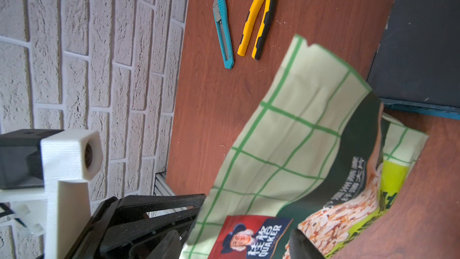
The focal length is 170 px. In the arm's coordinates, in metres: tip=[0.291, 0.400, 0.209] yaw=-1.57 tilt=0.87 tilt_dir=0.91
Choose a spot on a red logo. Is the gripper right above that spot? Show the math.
Red logo: at (252, 239)
Spot straight below the gripper: (250, 233)
Error right in the image ~ -0.003 m
Error up in the image ~ -0.007 m
Image right, in the arm's axes = (cos(yaw), sin(yaw)) = (cos(-1.57), sin(-1.57)) = (0.001, -1.000)
Image up, in the arm's axes = (-sin(yaw), cos(yaw)) = (1.000, 0.001)
Move = error right * image right + error up * image up = -0.003 * (0.001, -1.000) + (-0.007) * (1.000, 0.001) = (-0.007, 0.003) m
Target = tip + move = (0.291, 0.400) + (-0.007, 0.003) = (0.284, 0.403) m
Distance to move = sqrt((-0.007)**2 + 0.003**2) = 0.008 m
Lined up (within 0.02 m)? 0.008 < 0.02, so yes
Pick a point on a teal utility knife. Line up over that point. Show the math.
Teal utility knife: at (224, 37)
Spot straight below the gripper: (250, 233)
Error right in the image ~ -0.206 m
Error up in the image ~ 0.270 m
Image right, in the arm's axes = (cos(yaw), sin(yaw)) = (cos(-1.57), sin(-1.57)) = (0.001, -1.000)
Image up, in the arm's axes = (-sin(yaw), cos(yaw)) = (1.000, 0.001)
Move = error right * image right + error up * image up = -0.206 * (0.001, -1.000) + 0.270 * (1.000, 0.001) = (0.270, 0.206) m
Target = tip + move = (0.291, 0.400) + (0.270, 0.206) = (0.561, 0.606) m
Distance to move = sqrt(0.270**2 + 0.206**2) = 0.340 m
Lined up before moving (within 0.02 m)? 0.340 >= 0.02, so no
